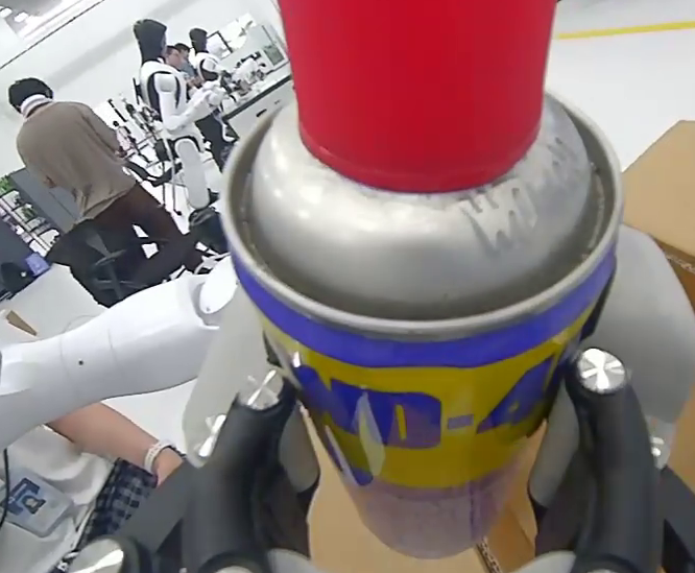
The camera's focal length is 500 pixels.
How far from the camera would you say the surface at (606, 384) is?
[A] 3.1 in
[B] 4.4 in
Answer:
[A] 3.1 in
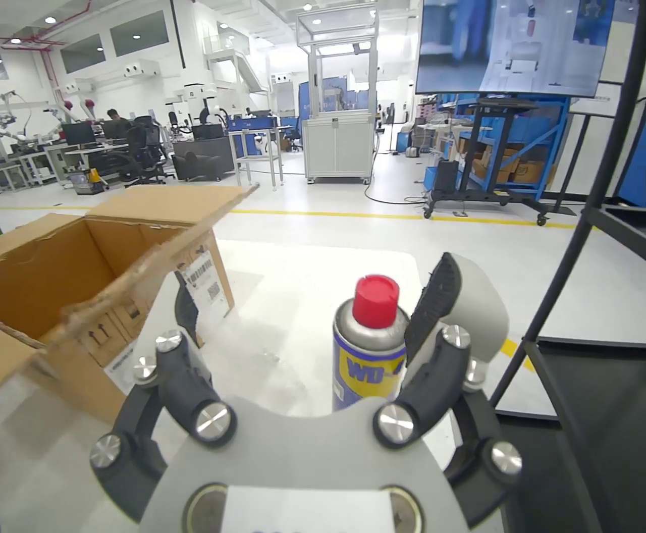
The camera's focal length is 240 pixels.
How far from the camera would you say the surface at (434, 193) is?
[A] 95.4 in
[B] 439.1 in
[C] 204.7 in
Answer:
[A] 95.4 in
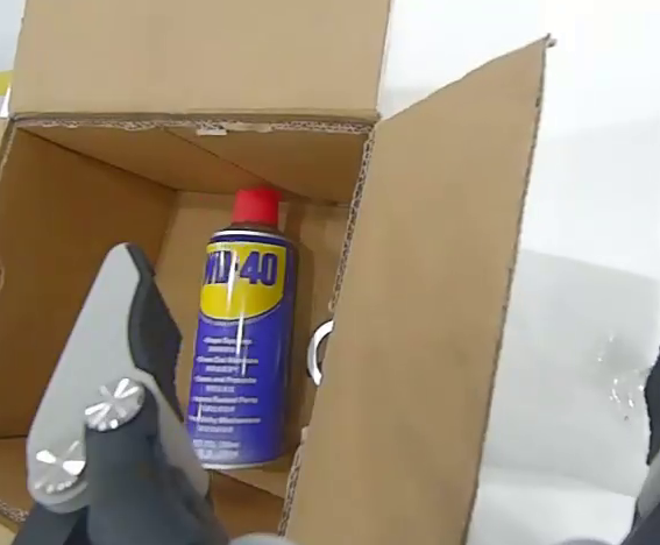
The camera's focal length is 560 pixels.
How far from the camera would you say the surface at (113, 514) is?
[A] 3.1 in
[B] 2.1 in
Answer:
[A] 3.1 in
